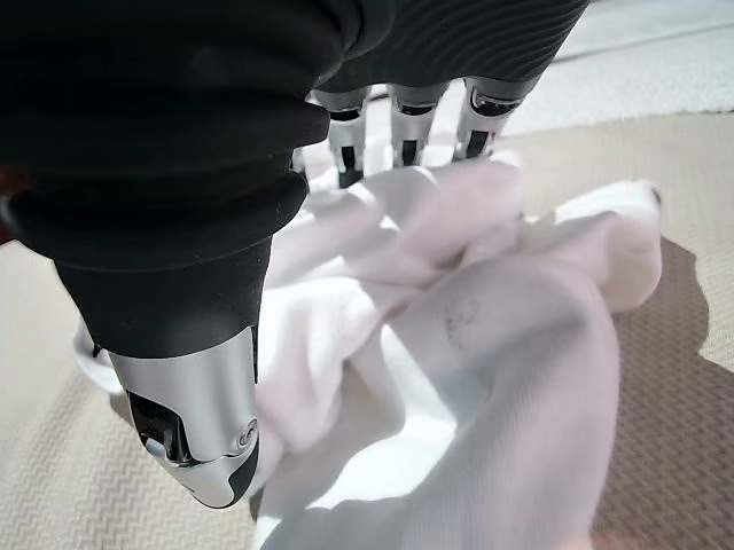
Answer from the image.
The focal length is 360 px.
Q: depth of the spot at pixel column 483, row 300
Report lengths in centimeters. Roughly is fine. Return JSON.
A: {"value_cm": 11}
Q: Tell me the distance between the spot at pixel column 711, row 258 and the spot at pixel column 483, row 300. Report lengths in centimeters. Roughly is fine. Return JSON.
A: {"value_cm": 12}
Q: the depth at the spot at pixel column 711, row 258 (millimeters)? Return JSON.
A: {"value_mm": 152}
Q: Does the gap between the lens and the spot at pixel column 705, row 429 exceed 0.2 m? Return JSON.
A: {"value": false}
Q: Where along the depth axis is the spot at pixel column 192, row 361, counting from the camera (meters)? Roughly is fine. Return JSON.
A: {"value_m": 0.06}
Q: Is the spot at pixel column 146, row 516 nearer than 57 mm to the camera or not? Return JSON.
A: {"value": false}
